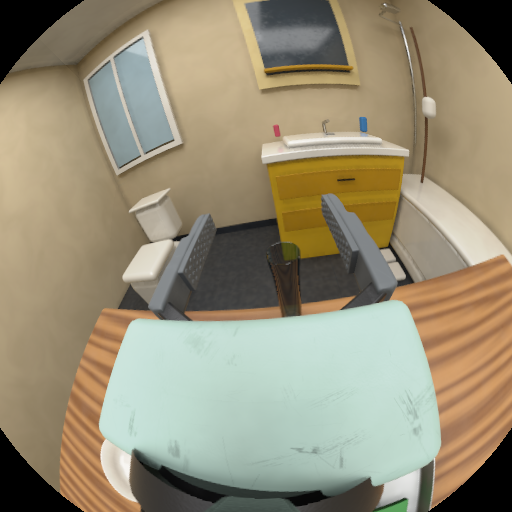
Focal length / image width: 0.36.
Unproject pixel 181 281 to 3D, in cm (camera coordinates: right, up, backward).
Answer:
(-3.9, -1.3, -9.2)

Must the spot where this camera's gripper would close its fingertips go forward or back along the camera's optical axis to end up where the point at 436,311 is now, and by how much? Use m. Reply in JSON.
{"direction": "forward", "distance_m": 0.052}

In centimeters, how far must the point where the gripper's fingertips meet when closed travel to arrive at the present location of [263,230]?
178.4

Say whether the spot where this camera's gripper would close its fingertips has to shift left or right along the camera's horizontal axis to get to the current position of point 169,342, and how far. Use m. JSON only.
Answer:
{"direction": "left", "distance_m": 0.030}

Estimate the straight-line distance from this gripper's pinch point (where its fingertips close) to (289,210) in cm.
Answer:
111.1

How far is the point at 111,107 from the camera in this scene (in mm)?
976

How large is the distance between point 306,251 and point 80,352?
83.93 inches

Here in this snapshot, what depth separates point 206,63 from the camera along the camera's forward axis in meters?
0.869

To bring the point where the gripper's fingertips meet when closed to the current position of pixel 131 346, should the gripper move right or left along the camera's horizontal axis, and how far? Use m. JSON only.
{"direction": "left", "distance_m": 0.045}

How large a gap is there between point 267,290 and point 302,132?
1.318 m

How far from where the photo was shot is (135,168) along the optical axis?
1494mm

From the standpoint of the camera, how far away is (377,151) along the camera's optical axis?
82.8 centimetres

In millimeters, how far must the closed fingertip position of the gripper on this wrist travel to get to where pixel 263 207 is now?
1733

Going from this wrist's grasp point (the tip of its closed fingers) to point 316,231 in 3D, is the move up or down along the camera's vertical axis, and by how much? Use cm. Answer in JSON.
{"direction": "up", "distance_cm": 14.5}

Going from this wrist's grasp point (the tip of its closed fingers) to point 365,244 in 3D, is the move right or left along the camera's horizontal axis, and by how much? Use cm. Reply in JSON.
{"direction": "right", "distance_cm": 4.2}

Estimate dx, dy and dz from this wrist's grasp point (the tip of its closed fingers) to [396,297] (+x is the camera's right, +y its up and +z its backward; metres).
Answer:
(0.213, -0.097, -0.097)

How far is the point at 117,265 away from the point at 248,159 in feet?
5.554

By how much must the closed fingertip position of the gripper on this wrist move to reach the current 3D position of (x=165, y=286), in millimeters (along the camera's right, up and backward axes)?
(-51, -46, 49)

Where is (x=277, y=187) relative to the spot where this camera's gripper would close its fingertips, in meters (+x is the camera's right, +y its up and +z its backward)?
(0.125, 0.389, -0.952)

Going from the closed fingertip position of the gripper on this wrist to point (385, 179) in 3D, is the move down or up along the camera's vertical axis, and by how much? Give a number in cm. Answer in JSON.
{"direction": "up", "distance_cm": 47.4}
